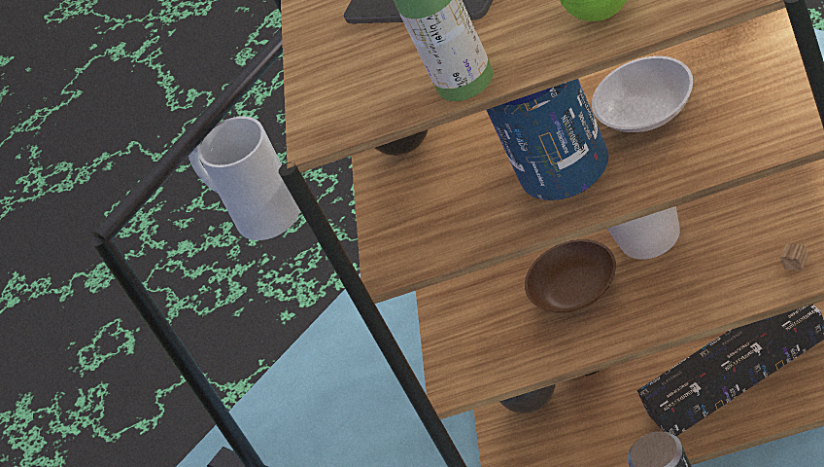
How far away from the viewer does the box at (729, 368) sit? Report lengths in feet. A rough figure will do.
Maybe 7 ft.

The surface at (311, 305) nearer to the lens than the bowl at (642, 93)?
No

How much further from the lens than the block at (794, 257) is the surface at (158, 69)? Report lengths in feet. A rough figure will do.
It's 7 ft farther away.

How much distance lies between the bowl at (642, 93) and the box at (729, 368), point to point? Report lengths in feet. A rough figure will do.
Somewhere around 1 ft.

